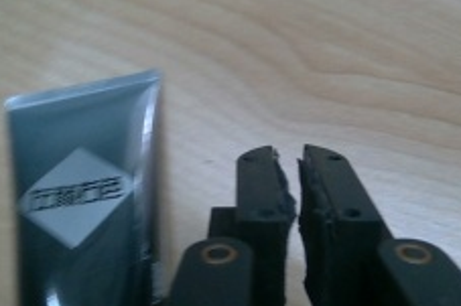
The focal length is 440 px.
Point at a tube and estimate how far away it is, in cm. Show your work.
Pixel: (86, 209)
Edge pixels: (15, 207), (155, 198)
Apparent size = √((155 - 15)² + (207 - 198)²) = 140 px
True size ≈ 4.5 cm
Depth = focal length · true size / apparent size = 440 · 4.5 / 140 = 14.1 cm
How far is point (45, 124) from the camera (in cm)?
16.6
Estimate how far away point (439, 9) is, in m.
0.189
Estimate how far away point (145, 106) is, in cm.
17.5
